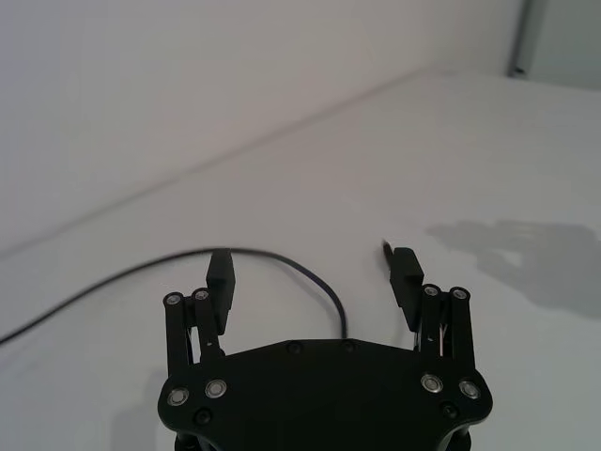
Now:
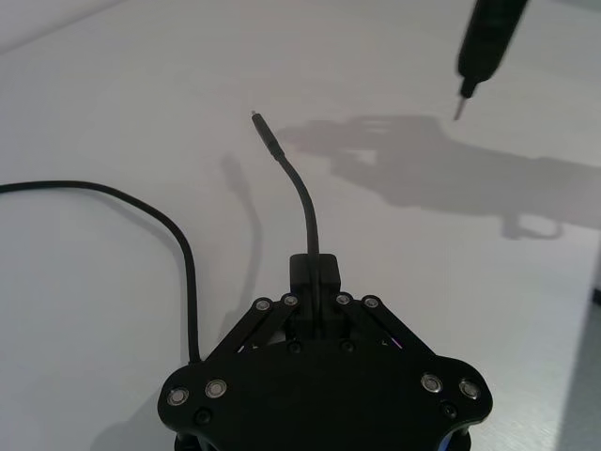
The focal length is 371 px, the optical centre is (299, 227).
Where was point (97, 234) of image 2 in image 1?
[275, 292]
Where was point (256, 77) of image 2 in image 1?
[410, 181]
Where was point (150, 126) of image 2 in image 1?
[321, 215]
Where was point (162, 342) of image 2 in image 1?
hidden
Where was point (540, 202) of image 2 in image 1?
out of view
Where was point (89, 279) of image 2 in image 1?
[267, 325]
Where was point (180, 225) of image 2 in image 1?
[338, 295]
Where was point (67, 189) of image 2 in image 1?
[258, 256]
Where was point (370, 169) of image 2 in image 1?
[516, 270]
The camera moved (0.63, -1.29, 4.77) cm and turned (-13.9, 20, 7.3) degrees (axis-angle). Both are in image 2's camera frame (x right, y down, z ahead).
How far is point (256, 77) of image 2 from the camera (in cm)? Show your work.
Same point in image 1: (410, 181)
Lens distortion: small
With the camera's turn undone = (410, 181) rotated by (13.9, -20, -7.3) degrees = (267, 82)
Shift in x = 267 - 256 = 11 px
Pixels from centre = 267 - 299 = -32 px
Depth = (focal length · move right - pixels from centre · move ahead) / shift = (371 · 0.63 - (-32) · 4.77) / 11 = (233.73 - (-152.64)) / 11 = 386.37 / 11 = 35.1 cm
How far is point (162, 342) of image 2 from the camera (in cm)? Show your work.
Same point in image 1: hidden, so can't triangulate
Depth ≈ 17.9 cm
